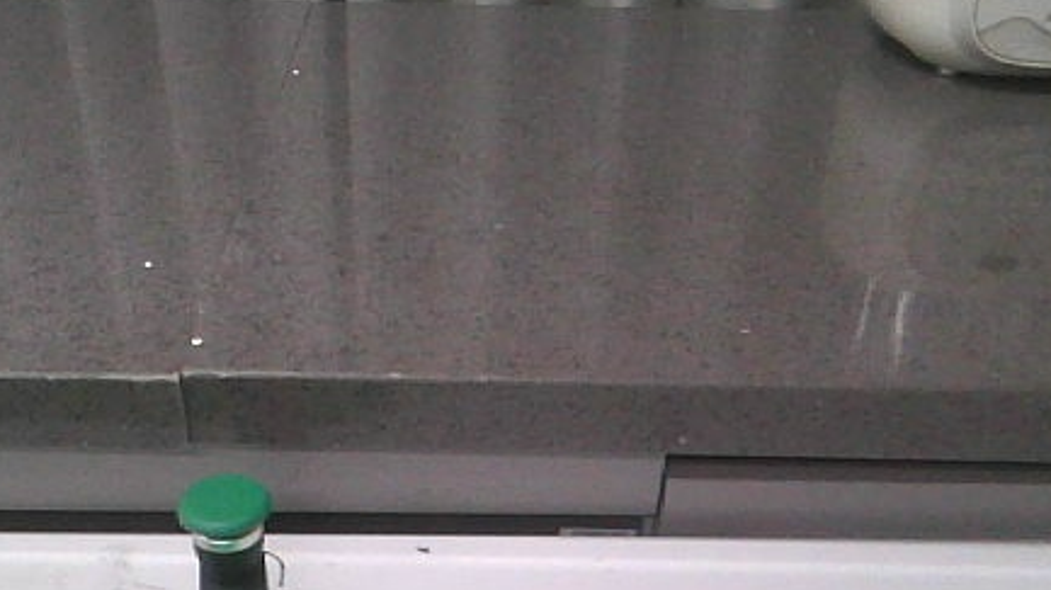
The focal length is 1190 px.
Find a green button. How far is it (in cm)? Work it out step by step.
Position in the image: (224, 506)
Opposite edges: (178, 507), (270, 507)
Apparent size = 270 - 178 = 92 px
True size ~ 3.7 cm
Distance = focal length * true size / apparent size = 1190 * 3.7 / 92 = 47.9 cm
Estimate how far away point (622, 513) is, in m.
0.60
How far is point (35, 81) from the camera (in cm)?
86.4
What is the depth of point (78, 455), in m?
0.57
